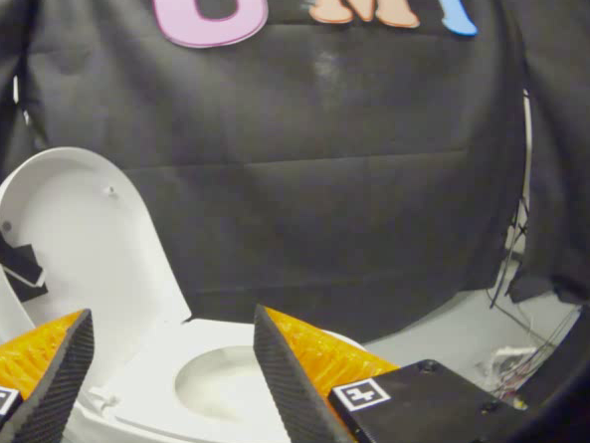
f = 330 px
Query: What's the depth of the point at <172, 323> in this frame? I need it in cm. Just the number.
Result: 58.2
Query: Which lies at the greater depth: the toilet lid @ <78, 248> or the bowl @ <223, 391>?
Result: bowl
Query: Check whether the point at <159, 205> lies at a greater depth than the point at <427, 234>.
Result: Nope.
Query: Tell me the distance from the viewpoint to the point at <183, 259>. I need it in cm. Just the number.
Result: 76.6
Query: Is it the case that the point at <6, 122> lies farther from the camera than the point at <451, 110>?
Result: Nope.
